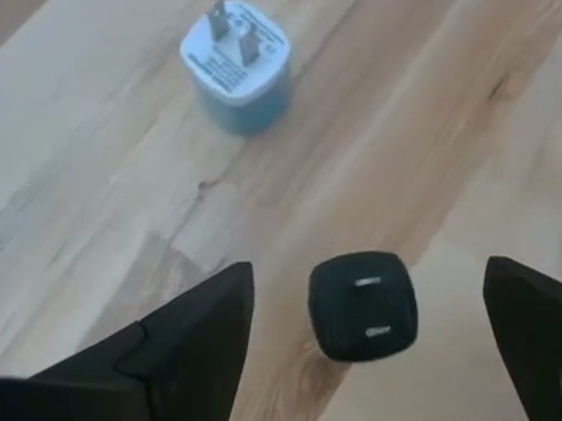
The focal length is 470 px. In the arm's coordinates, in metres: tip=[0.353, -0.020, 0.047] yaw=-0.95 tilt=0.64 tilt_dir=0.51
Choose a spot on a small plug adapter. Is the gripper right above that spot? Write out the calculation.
Small plug adapter: at (360, 307)
Going straight down, the gripper lands at: (363, 285)
Offset right in the picture ~ 0.000 m
Offset up in the picture ~ -0.006 m
Picture right, in the arm's axes = (cos(yaw), sin(yaw)) = (cos(-0.95), sin(-0.95)) = (0.582, -0.813)
Picture up, in the arm's axes = (-sin(yaw), cos(yaw)) = (0.813, 0.582)
Move = offset right * picture right + offset up * picture up = 0.000 * (0.582, -0.813) + (-0.006) * (0.813, 0.582) = (-0.005, -0.003) m
New position = tip + move = (0.353, -0.020) + (-0.005, -0.003) = (0.348, -0.023) m
Length of the move = sqrt((-0.005)**2 + (-0.003)**2) = 0.006 m
Lined up (within 0.02 m)? 0.006 < 0.02, so yes
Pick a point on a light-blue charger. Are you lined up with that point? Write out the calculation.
Light-blue charger: at (238, 64)
Going straight down, the gripper lands at: (363, 285)
Offset right in the picture ~ -0.037 m
Offset up in the picture ~ 0.067 m
Picture right, in the arm's axes = (cos(yaw), sin(yaw)) = (cos(-0.95), sin(-0.95)) = (0.582, -0.813)
Picture up, in the arm's axes = (-sin(yaw), cos(yaw)) = (0.813, 0.582)
Move = offset right * picture right + offset up * picture up = -0.037 * (0.582, -0.813) + 0.067 * (0.813, 0.582) = (0.033, 0.069) m
New position = tip + move = (0.353, -0.020) + (0.033, 0.069) = (0.386, 0.049) m
Length of the move = sqrt(0.033**2 + 0.069**2) = 0.076 m
Lined up (within 0.02 m)? 0.076 >= 0.02, so no
